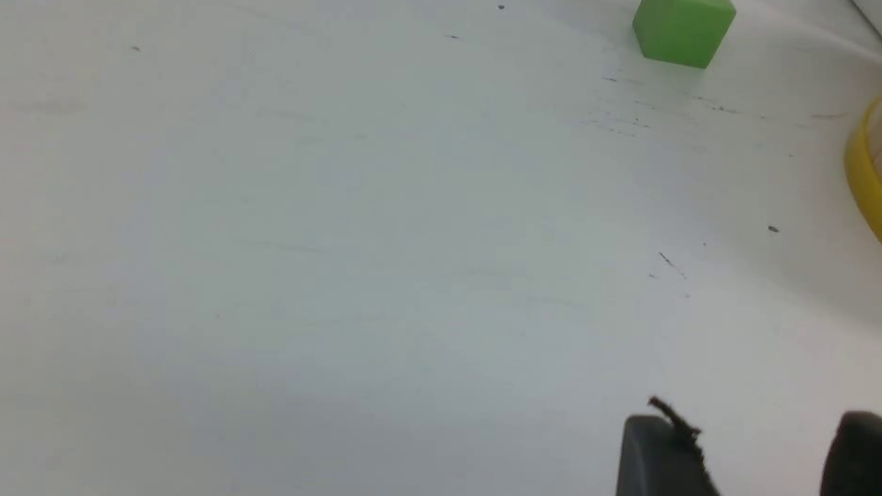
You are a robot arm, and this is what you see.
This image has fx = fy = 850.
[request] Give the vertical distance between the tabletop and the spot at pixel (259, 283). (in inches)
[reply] 0.0 in.
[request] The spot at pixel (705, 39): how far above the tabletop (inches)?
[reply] 0.7 in.
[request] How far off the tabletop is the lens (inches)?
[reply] 7.6 in.
